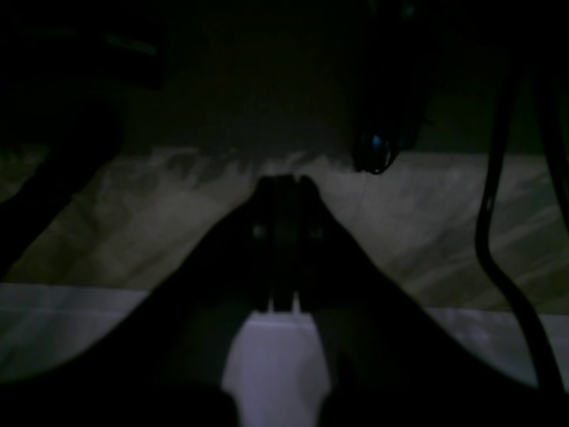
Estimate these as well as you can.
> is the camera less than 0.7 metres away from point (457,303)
no
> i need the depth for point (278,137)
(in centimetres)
66.9 centimetres
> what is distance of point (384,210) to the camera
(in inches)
30.7 inches
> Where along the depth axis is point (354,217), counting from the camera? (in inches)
31.5 inches
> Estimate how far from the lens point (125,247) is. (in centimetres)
92.0 centimetres
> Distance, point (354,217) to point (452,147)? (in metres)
0.262 metres
